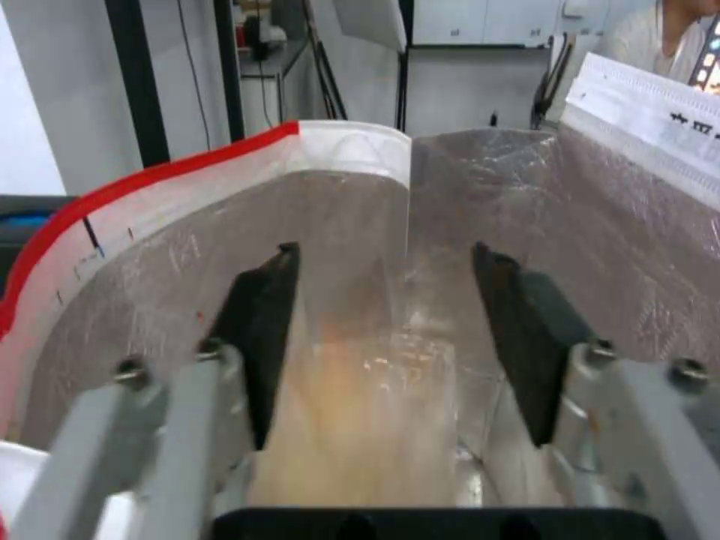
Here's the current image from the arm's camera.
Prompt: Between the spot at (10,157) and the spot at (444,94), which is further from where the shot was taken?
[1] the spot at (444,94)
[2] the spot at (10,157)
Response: 1

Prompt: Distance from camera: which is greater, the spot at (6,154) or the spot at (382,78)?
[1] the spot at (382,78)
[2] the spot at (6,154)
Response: 1

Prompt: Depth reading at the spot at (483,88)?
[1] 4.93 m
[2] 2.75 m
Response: 2

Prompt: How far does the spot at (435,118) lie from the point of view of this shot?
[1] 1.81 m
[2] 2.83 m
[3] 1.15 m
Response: 2

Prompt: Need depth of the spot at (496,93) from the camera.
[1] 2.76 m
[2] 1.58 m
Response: 1

